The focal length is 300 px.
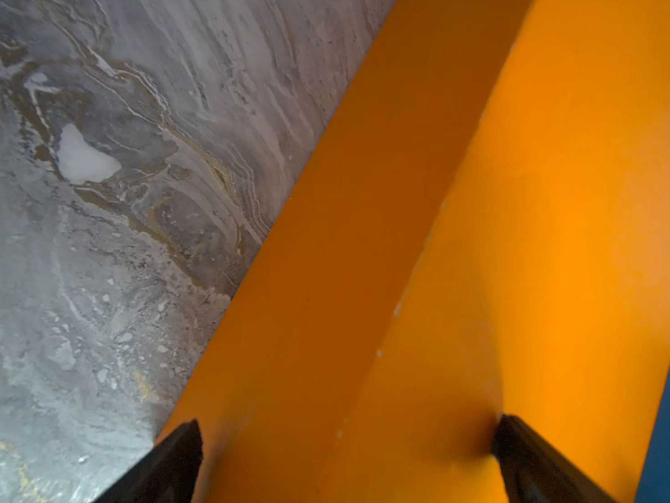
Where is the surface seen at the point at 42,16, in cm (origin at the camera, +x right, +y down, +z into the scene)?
(-10.8, -8.2, 12.1)

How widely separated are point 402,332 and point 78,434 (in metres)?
0.152

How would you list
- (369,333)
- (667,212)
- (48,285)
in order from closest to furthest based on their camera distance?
(369,333) → (48,285) → (667,212)

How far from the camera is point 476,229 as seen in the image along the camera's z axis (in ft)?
0.252

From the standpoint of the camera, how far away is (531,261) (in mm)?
89

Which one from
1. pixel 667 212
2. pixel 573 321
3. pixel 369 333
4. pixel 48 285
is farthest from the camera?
pixel 667 212

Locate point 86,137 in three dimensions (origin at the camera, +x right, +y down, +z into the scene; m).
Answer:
(-0.100, -0.043, 0.129)

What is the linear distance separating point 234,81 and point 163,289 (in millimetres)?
100

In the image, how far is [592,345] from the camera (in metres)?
0.116

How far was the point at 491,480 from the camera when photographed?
87 millimetres

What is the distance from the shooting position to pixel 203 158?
0.151 metres

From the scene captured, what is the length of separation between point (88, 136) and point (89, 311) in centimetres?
6.7

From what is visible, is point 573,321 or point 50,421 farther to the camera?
point 50,421

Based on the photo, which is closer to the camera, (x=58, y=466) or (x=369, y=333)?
(x=369, y=333)

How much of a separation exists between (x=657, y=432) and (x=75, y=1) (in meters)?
0.541

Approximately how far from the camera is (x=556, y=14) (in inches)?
3.36

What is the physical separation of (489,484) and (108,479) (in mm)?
160

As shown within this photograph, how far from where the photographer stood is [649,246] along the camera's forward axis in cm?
14.1

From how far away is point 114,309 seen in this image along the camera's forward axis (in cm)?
13.7

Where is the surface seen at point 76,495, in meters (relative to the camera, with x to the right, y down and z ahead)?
(-0.111, 0.099, 0.135)

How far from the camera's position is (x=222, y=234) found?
157 mm

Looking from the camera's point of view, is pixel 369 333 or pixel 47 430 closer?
pixel 369 333
